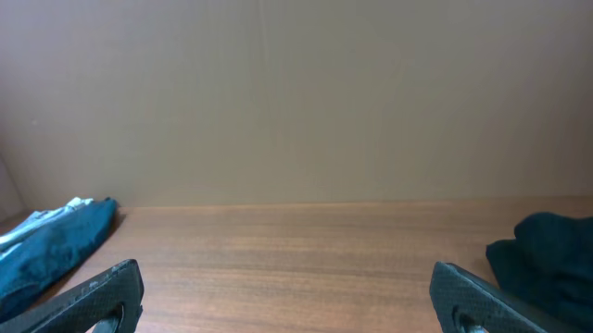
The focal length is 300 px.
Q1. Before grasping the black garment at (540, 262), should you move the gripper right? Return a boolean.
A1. True

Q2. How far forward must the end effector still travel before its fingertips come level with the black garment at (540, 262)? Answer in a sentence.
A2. The remaining forward travel before the fingers are even with the black garment at (540, 262) is 17.7cm.

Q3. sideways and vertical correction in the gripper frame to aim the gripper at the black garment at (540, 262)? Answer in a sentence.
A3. The alignment correction needed for the black garment at (540, 262) in gripper coordinates is 26.3cm to the right and 15.5cm down.

